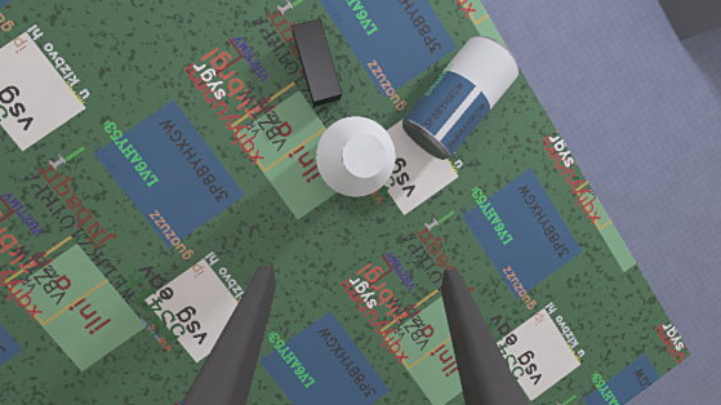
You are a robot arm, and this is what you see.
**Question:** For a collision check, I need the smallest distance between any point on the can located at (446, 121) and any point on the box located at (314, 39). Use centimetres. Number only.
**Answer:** 7

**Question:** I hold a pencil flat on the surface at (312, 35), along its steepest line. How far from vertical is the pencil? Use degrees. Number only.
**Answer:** 90

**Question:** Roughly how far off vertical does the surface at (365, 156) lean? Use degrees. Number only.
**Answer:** 90

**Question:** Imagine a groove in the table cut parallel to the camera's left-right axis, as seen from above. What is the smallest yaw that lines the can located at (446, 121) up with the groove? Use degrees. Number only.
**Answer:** 50

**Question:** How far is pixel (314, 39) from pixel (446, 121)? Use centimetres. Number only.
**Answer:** 16

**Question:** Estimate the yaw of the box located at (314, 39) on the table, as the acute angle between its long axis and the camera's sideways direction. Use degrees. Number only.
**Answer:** 74

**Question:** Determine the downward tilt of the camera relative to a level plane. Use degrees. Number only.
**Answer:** 81

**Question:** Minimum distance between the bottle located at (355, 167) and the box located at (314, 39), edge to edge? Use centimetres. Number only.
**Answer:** 3

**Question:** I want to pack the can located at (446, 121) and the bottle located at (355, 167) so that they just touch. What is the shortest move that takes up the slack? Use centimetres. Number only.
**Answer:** 4

